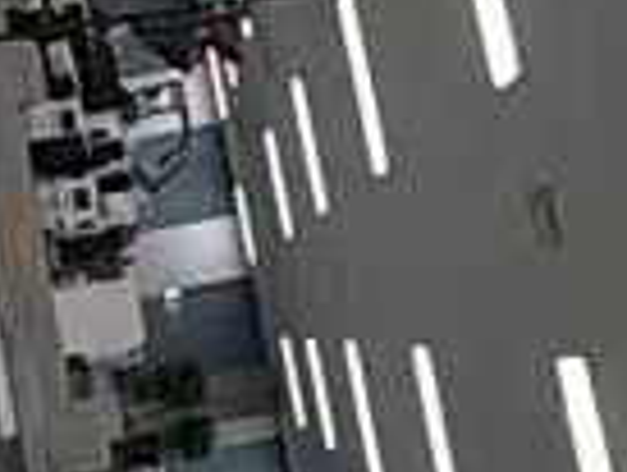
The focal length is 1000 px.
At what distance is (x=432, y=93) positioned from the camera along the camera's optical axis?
561.6 cm

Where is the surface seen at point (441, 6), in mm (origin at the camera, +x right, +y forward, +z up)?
(610, 5283, 1162)

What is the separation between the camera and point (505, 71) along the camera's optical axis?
4.465 metres

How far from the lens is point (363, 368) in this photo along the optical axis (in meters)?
8.704

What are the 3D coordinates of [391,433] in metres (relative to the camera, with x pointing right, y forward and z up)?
(0.550, 8.084, -1.532)

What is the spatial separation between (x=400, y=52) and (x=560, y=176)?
81.23 inches

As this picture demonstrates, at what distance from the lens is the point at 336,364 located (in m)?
9.923

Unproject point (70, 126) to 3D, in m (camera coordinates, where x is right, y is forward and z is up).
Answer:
(-2.322, 9.273, 1.055)

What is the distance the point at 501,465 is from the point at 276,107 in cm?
536.0

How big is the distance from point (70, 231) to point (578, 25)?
252.66 inches

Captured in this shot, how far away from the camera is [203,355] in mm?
14023

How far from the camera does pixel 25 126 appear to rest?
7580mm

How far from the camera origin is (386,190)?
22.741 ft

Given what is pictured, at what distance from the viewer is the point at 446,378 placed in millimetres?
6357

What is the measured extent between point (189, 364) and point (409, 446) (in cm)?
687.1

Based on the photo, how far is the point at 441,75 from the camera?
5.458 meters
